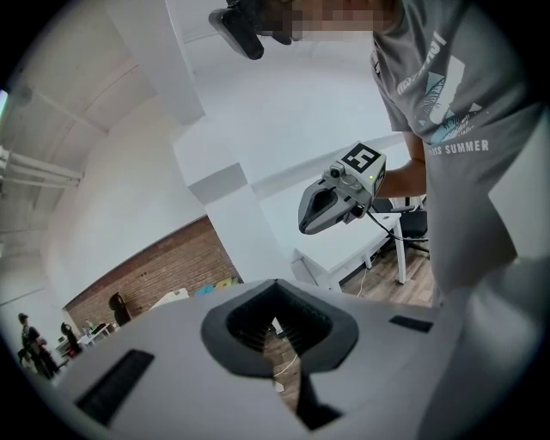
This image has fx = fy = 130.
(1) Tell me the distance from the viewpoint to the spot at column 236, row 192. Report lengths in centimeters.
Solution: 99.6 cm
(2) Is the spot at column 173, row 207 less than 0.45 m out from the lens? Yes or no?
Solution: no
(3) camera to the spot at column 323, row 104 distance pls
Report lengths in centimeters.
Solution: 114.1 cm
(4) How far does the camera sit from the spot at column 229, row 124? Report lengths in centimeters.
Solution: 98.1 cm
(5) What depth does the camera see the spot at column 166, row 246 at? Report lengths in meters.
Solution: 1.070 m
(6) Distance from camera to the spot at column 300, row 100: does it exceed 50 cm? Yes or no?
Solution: yes
